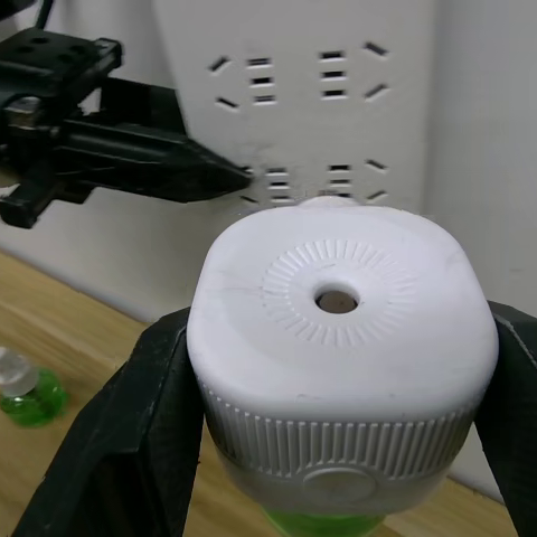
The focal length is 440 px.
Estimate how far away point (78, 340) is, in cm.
44.6
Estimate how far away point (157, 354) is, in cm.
7.4
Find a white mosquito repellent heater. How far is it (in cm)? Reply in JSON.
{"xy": [339, 323], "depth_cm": 7.8}
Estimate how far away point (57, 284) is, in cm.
51.1
